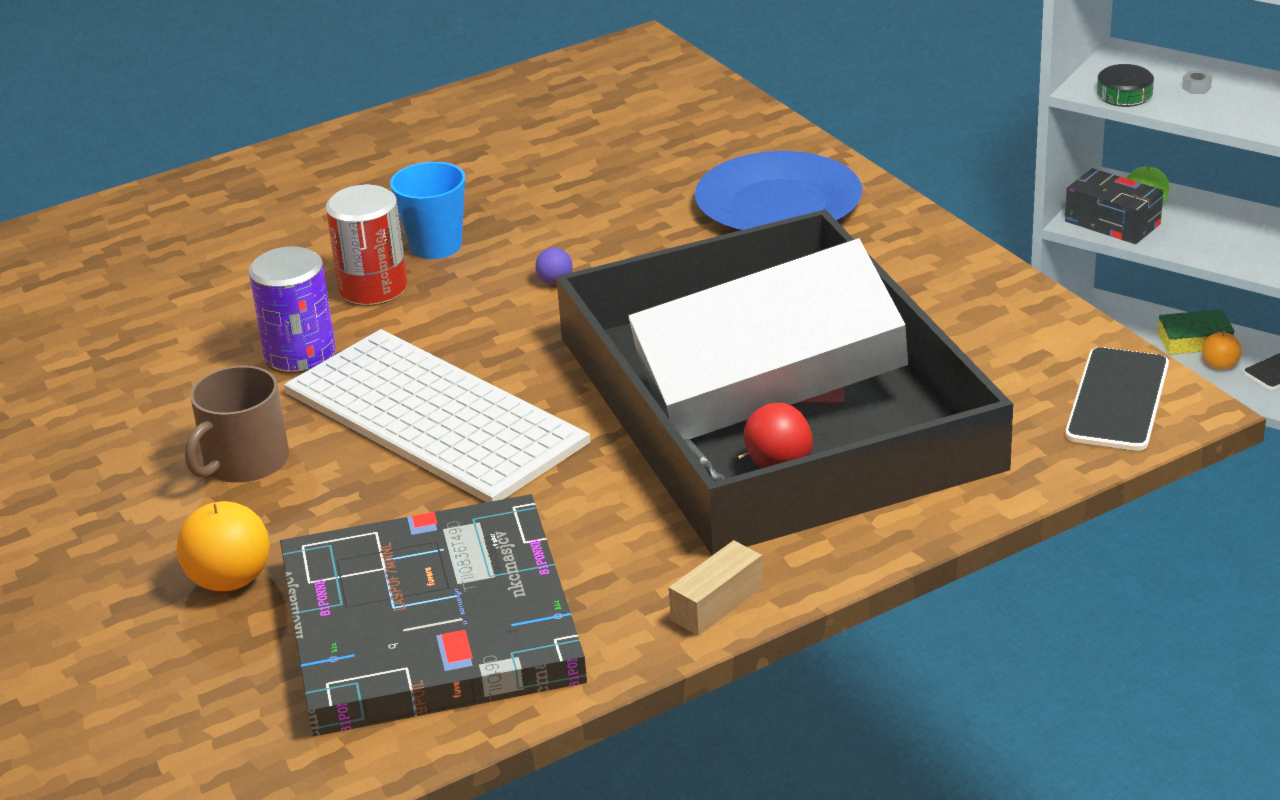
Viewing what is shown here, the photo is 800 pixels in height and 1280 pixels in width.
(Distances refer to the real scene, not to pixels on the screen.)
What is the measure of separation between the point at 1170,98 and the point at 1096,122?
0.251 meters

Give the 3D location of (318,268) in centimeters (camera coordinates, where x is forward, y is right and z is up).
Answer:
(228.0, -32.2, 13.2)

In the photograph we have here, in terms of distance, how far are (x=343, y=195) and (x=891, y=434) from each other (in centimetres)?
68.8

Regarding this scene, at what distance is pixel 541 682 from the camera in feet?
6.204

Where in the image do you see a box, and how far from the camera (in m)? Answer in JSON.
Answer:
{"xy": [769, 339], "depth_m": 2.149}

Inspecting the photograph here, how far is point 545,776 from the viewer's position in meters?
3.056

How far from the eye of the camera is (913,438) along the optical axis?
2050mm

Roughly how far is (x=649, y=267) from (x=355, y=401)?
0.332 m

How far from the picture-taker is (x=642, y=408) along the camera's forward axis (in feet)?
6.980

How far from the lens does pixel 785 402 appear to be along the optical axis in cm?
216.9

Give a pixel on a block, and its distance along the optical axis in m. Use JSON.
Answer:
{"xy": [716, 587], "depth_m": 1.940}

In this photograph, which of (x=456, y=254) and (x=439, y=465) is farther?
(x=456, y=254)

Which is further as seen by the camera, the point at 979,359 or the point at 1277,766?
the point at 1277,766

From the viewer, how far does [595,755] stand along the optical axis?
121.41 inches

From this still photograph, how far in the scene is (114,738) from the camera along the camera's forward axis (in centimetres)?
188.0

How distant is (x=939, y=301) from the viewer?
2.364 metres

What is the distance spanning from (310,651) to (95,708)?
18.7cm

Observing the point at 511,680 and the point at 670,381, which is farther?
the point at 670,381

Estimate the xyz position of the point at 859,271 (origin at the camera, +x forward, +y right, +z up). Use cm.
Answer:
(218.5, 21.1, 12.3)
